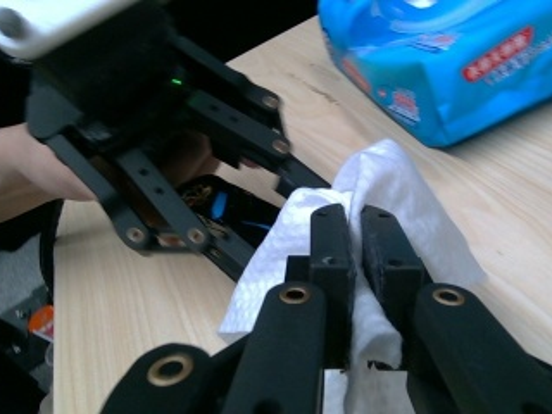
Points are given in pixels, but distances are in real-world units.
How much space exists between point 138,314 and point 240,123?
145 mm

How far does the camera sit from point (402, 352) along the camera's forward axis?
7.2 centimetres

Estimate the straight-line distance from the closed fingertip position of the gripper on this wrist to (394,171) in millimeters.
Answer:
26

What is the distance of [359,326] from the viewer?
0.236 ft

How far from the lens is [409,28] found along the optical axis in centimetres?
25.7

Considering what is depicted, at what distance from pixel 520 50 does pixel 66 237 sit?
0.360m

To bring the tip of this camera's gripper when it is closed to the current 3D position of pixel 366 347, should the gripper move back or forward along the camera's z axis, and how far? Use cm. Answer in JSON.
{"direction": "back", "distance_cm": 4.2}

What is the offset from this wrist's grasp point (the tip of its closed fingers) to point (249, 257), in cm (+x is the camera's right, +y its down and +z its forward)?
(-3.0, 1.4, 4.0)

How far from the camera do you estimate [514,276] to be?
169mm

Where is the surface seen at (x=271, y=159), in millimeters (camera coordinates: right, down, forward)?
(-1, -21, 167)

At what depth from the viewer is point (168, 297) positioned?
0.793ft

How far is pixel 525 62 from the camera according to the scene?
0.690ft

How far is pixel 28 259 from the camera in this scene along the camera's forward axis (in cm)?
144.3

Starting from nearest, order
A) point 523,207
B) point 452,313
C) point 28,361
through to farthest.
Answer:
point 452,313 → point 523,207 → point 28,361

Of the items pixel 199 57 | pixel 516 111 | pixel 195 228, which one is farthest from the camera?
pixel 516 111

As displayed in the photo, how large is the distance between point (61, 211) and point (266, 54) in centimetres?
27.8

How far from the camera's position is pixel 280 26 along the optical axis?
0.633 m

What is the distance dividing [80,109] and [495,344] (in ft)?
0.496

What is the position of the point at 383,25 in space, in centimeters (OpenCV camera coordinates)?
(8.2, -13.8, 27.8)

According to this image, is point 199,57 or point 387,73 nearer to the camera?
point 199,57

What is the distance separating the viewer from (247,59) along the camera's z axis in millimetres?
461

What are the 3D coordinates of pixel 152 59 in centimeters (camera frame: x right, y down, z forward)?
(-4.6, -5.6, 14.6)

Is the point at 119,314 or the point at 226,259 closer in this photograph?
the point at 226,259

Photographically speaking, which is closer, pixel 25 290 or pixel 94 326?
pixel 94 326

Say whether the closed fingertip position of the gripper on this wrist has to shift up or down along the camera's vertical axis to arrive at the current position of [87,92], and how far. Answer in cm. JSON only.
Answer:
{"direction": "up", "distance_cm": 4.5}

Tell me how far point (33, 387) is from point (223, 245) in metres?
0.439

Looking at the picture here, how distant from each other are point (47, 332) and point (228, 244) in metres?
1.145
